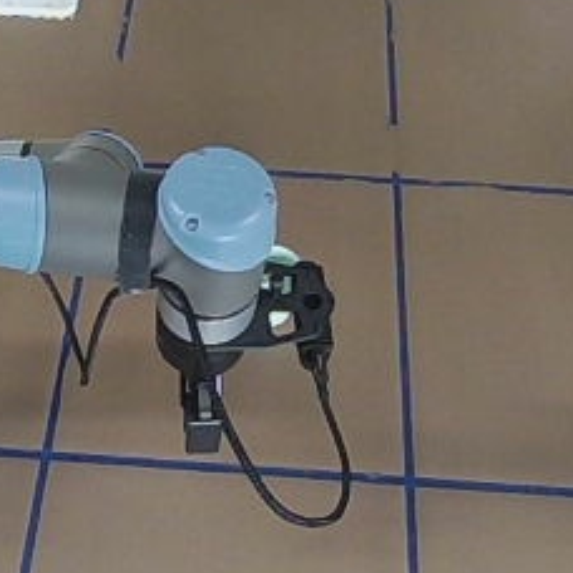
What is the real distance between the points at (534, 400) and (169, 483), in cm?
42.3
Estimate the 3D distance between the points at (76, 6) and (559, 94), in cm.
72.5
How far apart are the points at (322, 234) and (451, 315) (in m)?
0.187
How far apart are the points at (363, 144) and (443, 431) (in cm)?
41.2
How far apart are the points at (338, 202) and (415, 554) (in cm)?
44.7
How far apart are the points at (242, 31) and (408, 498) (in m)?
0.719
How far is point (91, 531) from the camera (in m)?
0.977
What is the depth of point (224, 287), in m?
0.611
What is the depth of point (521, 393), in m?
1.069
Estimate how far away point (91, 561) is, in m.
0.959
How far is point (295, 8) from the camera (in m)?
1.423
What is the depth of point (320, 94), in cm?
132.4
